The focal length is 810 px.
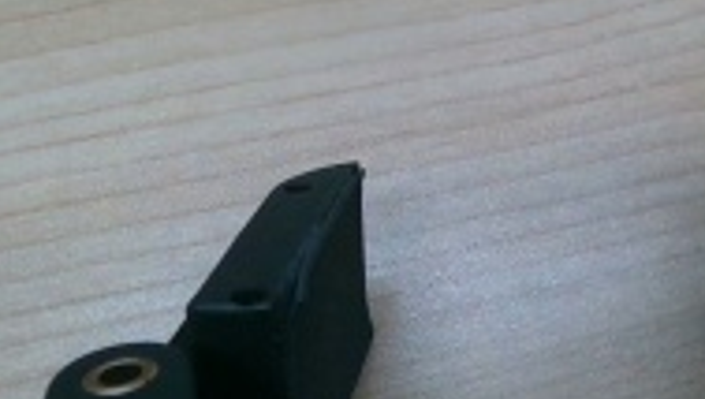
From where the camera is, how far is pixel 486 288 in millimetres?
110

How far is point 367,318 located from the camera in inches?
4.24

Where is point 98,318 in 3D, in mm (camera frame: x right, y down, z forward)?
(-34, 16, 117)

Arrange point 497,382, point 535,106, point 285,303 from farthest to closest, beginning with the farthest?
point 535,106 > point 497,382 > point 285,303

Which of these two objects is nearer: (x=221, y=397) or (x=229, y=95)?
(x=221, y=397)

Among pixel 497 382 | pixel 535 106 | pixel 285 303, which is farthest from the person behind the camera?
pixel 535 106

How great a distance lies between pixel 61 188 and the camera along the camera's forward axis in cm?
12.9

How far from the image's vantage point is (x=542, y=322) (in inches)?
4.20

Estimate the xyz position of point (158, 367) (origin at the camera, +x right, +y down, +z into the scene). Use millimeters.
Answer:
(-15, 14, 69)

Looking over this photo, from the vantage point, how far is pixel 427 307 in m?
0.110

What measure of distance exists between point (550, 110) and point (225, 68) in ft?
0.174

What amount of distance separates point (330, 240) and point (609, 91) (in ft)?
0.209

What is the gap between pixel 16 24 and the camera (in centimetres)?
14.8

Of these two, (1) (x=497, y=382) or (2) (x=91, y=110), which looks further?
(2) (x=91, y=110)

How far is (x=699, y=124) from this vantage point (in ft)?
0.388

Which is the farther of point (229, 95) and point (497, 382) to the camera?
point (229, 95)

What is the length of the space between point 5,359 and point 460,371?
0.060 metres

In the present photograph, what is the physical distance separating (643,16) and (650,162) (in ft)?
0.096

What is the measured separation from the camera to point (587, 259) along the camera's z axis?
0.362 feet

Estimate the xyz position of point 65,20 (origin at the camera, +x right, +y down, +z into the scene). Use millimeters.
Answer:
(-48, -31, 147)

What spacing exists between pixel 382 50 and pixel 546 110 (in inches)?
1.15

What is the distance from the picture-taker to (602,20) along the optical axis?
0.430 feet
